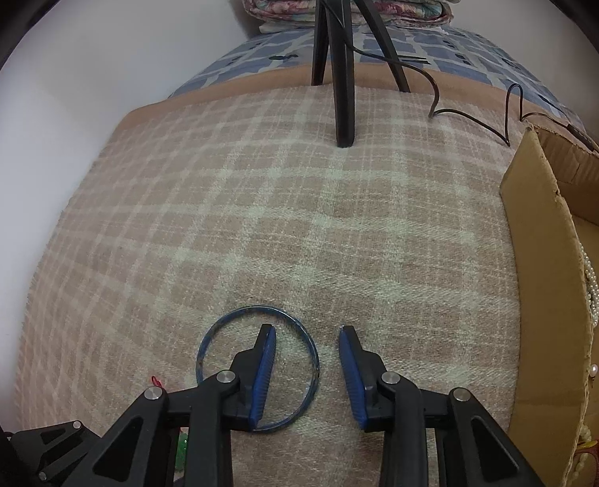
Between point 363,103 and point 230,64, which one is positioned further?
point 230,64

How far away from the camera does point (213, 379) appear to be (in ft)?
0.234

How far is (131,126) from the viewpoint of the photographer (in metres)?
0.363

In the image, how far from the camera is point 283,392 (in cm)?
10.5

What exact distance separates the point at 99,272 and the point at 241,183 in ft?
0.557

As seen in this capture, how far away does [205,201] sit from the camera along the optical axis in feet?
0.611

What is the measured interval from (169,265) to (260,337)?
0.101 metres

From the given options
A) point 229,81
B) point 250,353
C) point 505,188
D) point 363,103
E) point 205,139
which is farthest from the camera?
point 229,81

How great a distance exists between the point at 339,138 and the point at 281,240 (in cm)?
10.7

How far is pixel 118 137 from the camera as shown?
1.182ft

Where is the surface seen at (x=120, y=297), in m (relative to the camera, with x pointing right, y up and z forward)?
(-0.150, -0.041, 0.159)

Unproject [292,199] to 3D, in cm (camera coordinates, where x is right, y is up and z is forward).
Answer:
(-0.5, 3.1, 16.7)

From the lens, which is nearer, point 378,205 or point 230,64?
point 378,205

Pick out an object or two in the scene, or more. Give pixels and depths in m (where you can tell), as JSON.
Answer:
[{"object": "black cable", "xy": [475, 118]}, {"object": "folded quilt", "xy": [407, 11]}, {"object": "black tripod", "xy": [343, 71], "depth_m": 0.162}, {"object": "cardboard box", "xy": [539, 245]}]

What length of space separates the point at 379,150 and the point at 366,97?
9.9 cm

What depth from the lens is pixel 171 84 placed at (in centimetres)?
49.1

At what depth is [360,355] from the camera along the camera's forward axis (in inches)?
3.46

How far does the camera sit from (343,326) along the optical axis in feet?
0.381
